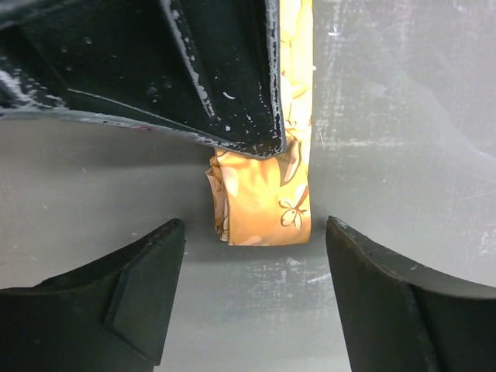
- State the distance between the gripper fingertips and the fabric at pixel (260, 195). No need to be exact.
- About 3cm.
